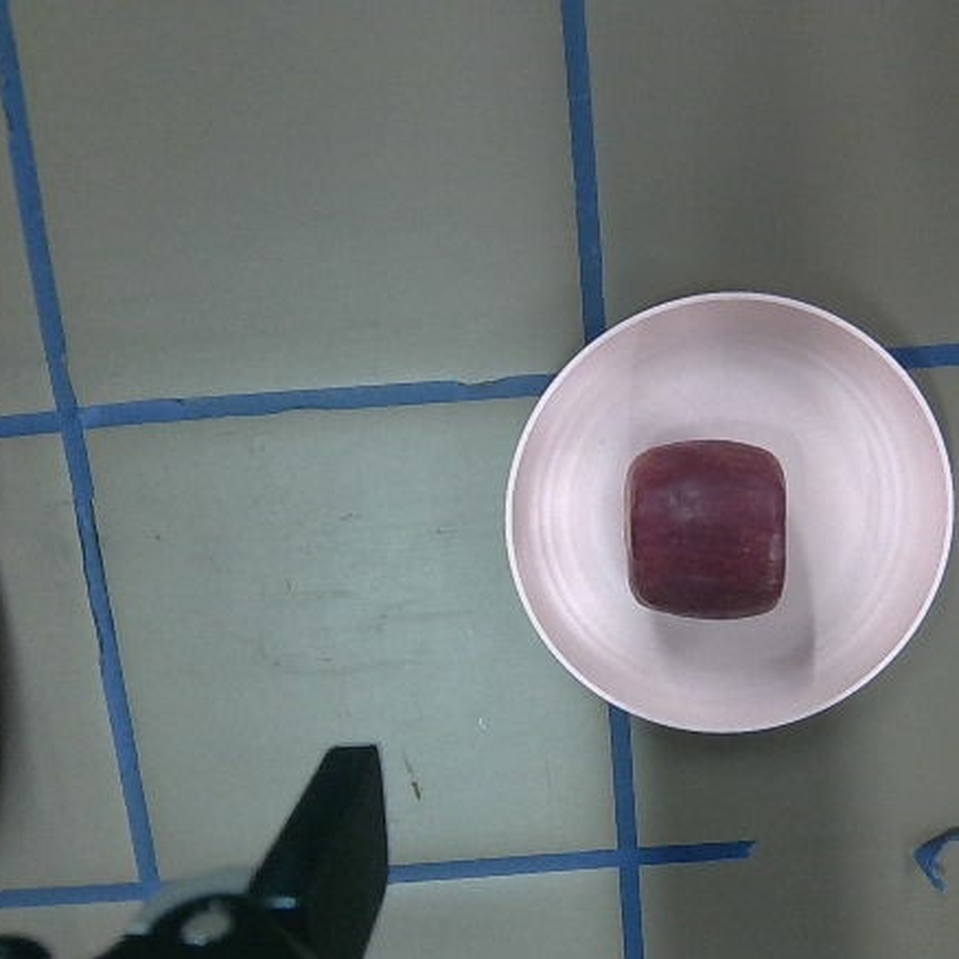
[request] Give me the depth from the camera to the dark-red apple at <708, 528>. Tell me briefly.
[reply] 395 mm or so.
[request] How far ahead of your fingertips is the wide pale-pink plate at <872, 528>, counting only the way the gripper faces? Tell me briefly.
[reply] The wide pale-pink plate at <872, 528>: 313 mm.
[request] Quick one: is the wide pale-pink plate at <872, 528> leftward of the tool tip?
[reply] no
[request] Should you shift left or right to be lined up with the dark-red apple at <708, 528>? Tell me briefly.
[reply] Confirmed: right.
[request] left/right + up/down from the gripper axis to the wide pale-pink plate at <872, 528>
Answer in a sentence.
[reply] You'd move 99 mm right and 29 mm down.
